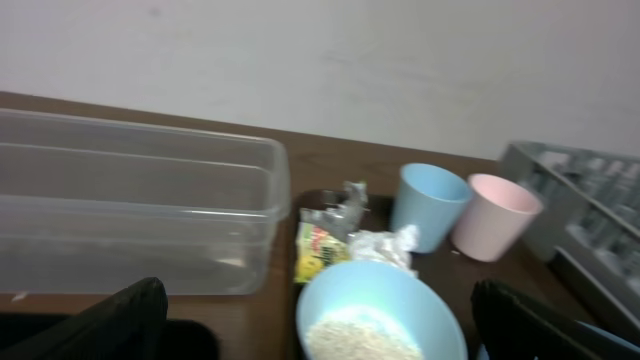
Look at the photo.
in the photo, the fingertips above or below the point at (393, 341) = above
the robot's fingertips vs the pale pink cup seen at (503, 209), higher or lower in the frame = lower
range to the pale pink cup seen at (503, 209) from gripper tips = 30.1cm
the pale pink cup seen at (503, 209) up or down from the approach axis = down
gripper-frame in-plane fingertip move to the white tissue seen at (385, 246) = right by 6.5cm and down by 13.6cm
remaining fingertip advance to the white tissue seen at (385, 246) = 20.0cm
